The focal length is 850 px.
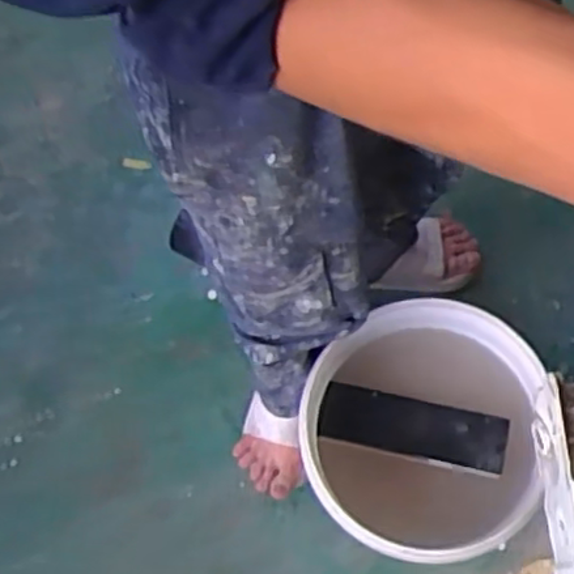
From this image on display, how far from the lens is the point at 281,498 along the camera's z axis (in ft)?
3.96

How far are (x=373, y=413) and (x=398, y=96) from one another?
766mm

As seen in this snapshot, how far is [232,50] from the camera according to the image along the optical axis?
1.026 feet

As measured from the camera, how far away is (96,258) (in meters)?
1.40

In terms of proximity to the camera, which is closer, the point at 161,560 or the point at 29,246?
the point at 161,560

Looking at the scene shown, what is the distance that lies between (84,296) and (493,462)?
705 mm

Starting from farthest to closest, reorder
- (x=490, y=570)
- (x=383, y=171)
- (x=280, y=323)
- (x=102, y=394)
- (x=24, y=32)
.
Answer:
(x=24, y=32) > (x=102, y=394) > (x=490, y=570) > (x=383, y=171) > (x=280, y=323)

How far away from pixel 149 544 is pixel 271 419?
24.7cm

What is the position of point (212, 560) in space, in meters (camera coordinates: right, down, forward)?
(-0.105, 0.388, 1.200)

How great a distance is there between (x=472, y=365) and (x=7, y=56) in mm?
1002

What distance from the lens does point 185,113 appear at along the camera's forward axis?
56.7cm

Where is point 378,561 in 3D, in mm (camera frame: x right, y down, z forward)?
(132, 395, 1204)

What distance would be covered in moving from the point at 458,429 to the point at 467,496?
3.71 inches

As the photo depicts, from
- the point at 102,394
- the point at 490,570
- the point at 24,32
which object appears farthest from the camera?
the point at 24,32

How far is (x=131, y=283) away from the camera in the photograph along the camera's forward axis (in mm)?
1381

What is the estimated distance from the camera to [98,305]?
1353 mm

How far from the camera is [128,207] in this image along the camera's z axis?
4.620 ft

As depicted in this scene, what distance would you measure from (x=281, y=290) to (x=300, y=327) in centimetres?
9.8

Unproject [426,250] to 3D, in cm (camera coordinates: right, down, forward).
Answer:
(21.2, -5.5, 127.6)

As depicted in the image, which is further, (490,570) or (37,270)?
(37,270)

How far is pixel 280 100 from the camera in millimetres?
573

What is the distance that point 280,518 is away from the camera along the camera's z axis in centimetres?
121.0

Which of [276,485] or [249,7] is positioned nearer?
[249,7]
